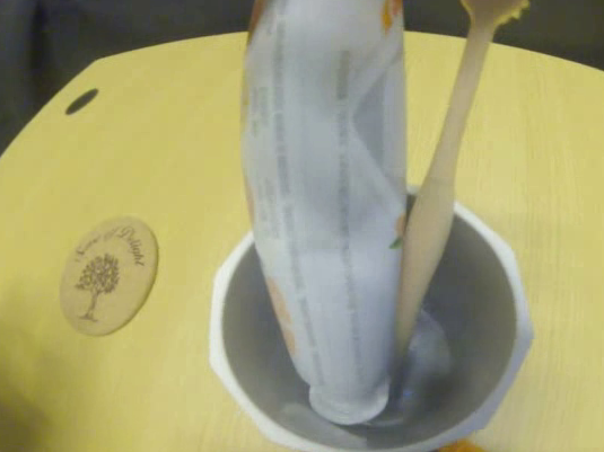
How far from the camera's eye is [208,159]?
0.274 metres

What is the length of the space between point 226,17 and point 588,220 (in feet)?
2.109

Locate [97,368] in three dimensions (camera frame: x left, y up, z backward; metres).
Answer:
(0.142, -0.097, -0.196)

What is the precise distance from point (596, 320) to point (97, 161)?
426mm

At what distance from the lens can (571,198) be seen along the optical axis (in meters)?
0.191

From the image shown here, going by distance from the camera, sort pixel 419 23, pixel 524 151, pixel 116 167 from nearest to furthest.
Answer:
pixel 524 151 < pixel 116 167 < pixel 419 23

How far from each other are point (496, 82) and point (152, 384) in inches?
14.70

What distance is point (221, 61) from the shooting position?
0.375 m

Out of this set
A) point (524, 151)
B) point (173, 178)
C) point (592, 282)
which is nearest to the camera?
point (592, 282)

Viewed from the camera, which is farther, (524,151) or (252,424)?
(524,151)

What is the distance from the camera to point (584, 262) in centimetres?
16.5

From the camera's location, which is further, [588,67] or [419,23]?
[419,23]

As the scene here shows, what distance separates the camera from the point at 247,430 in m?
0.159

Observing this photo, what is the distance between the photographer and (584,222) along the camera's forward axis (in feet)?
0.588

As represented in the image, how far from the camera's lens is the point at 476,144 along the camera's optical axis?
9.15 inches

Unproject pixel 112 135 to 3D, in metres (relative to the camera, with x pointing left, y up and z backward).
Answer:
(0.205, 0.111, -0.336)

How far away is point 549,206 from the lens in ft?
0.629

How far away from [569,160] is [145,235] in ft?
1.021

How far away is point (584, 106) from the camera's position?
240 mm

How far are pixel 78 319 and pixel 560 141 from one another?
0.386 meters

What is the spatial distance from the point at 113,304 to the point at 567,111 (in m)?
0.392

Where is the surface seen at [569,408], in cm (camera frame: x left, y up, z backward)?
(-13.0, -10.4, -12.3)

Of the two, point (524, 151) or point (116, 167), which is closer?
point (524, 151)
